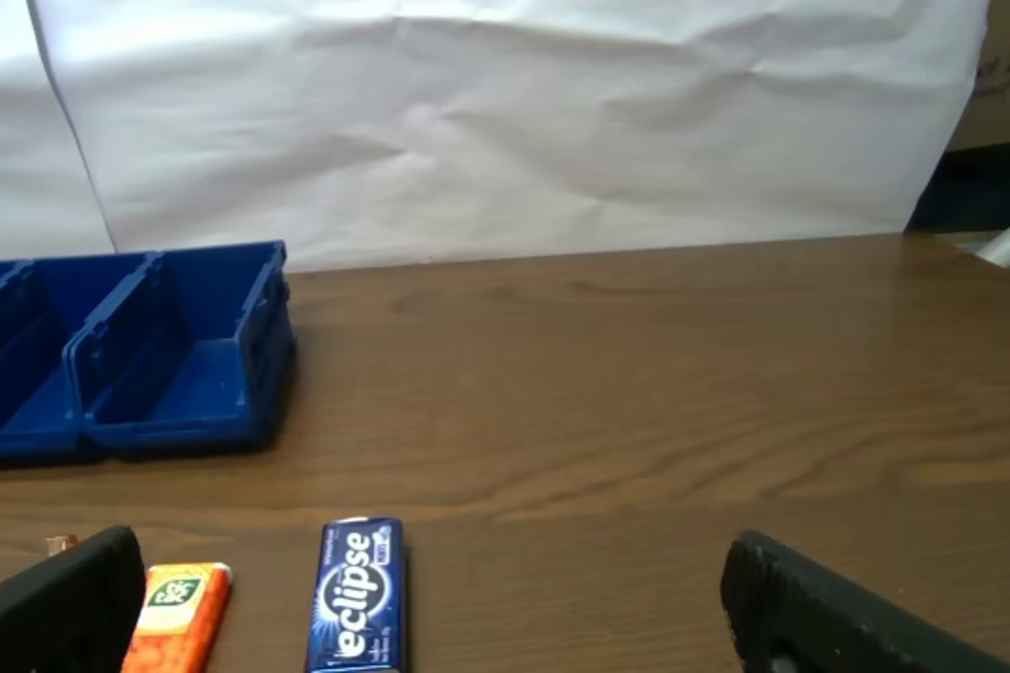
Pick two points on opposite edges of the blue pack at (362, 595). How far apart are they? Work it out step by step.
Real size ~ 3.9 cm
Endpoints: (315, 595), (404, 595)
Size in the image = 404 - 315 = 89 px
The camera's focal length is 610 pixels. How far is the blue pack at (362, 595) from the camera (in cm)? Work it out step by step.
Depth = focal length * real size / size in the image = 610 * 3.9 / 89 = 26.7 cm
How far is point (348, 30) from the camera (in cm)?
50.5
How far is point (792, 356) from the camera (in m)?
0.449
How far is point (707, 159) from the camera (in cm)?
59.1
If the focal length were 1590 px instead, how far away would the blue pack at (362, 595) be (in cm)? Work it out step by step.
Depth = focal length * real size / size in the image = 1590 * 3.9 / 89 = 69.7 cm
